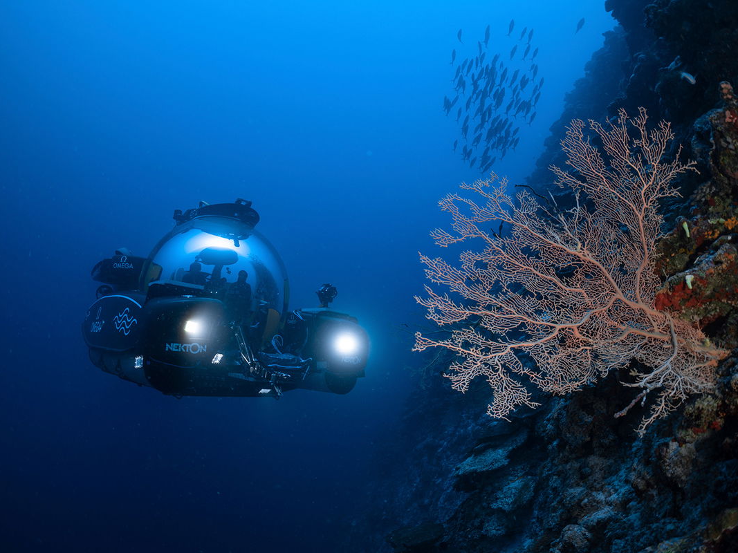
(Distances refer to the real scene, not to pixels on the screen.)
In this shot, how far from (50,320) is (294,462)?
61180mm

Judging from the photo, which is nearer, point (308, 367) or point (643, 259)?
point (643, 259)

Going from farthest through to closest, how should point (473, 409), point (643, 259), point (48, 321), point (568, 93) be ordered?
point (48, 321) → point (568, 93) → point (473, 409) → point (643, 259)

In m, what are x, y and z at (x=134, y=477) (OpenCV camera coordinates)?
(-17.09, 14.67, 24.80)

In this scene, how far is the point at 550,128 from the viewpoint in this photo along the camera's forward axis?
2027cm

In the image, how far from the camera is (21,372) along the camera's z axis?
4761cm

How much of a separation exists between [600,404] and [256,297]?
443 centimetres

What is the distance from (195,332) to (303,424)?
102 ft

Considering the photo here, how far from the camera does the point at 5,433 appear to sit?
118 feet

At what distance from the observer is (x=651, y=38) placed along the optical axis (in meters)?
8.77

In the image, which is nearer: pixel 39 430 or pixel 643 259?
pixel 643 259

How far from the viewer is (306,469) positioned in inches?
906

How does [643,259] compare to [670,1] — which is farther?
[670,1]

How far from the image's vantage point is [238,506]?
19723 mm

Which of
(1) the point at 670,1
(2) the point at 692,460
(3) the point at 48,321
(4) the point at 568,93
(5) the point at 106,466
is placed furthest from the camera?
(3) the point at 48,321

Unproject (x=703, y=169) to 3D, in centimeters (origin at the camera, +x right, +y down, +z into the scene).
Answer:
(353, -113, 364)

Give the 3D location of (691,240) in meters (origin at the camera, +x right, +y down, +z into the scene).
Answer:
(2.98, -0.34, 3.20)

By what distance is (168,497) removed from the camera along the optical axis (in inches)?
877

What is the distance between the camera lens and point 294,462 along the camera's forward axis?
24303mm

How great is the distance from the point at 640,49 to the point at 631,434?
407 inches

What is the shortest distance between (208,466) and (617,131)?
29739 millimetres

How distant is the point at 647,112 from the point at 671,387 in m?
6.00

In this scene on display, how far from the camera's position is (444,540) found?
5.19 m
